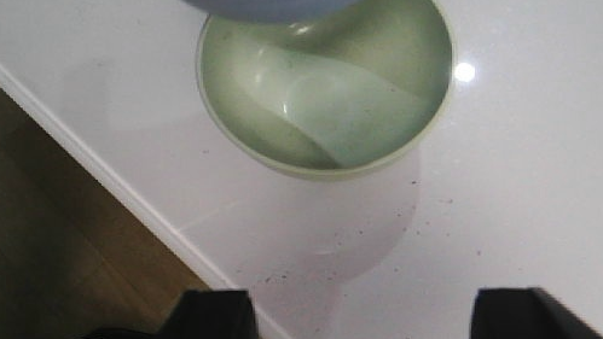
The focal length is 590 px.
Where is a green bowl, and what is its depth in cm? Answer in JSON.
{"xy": [328, 97], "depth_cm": 35.2}
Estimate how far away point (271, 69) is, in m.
0.347
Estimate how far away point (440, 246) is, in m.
0.334
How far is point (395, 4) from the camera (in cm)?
32.8
